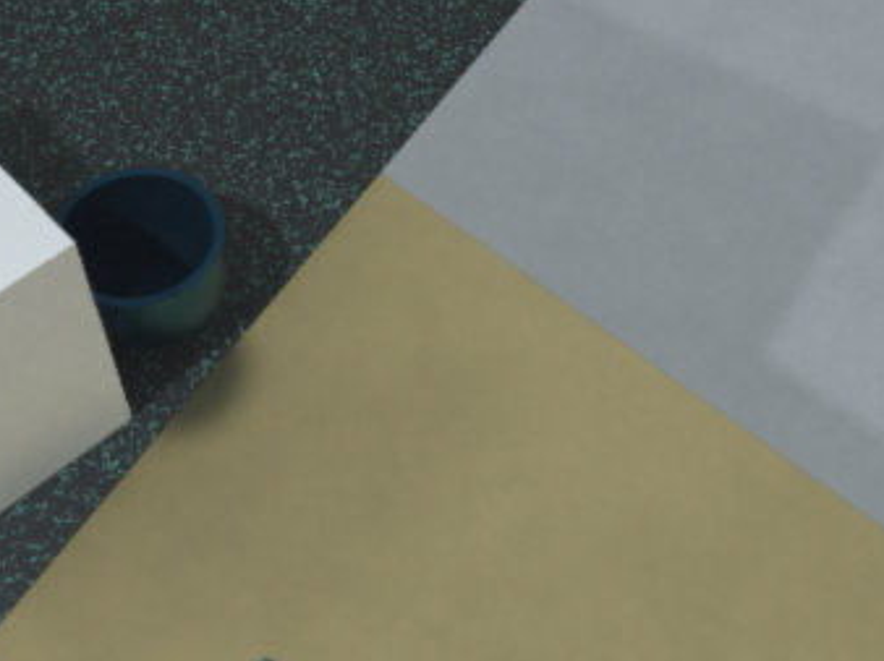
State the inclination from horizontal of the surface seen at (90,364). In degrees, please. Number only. 90
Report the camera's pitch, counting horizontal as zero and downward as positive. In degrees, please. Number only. 56
